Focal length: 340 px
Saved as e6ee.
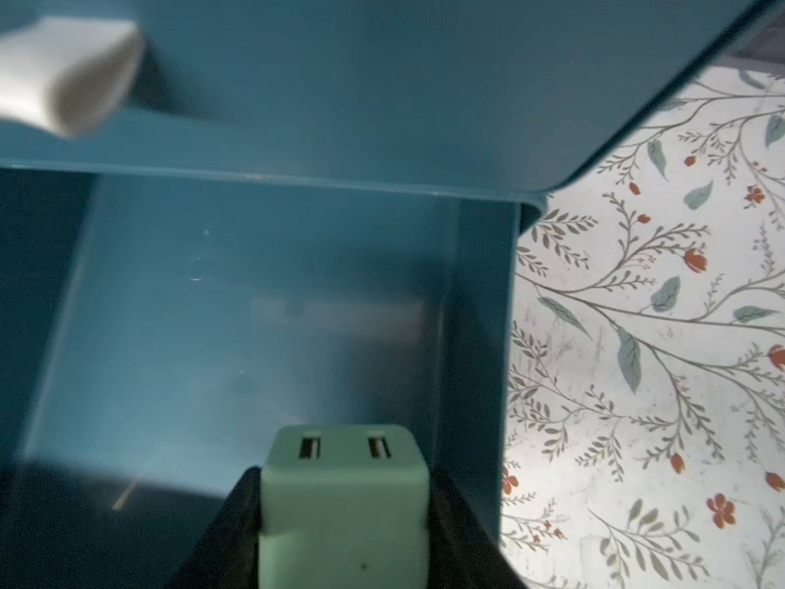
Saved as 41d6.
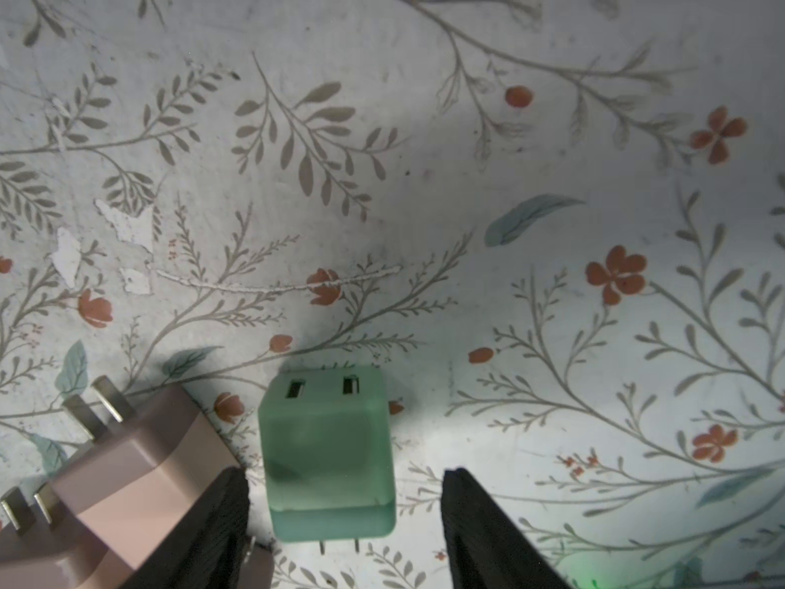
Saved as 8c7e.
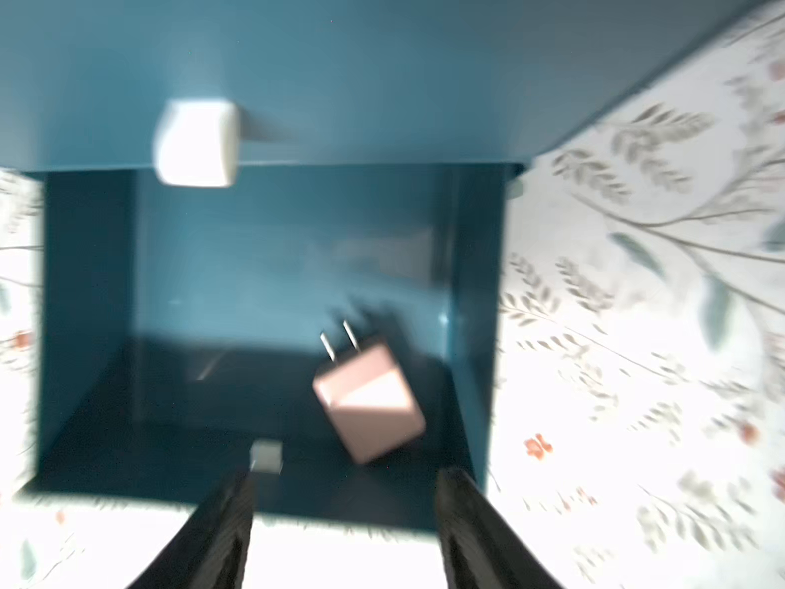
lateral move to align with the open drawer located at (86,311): left by 5.1 inches
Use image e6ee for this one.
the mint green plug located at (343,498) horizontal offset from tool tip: left by 0.1 inches
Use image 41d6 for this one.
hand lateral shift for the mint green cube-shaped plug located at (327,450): left by 0.3 inches
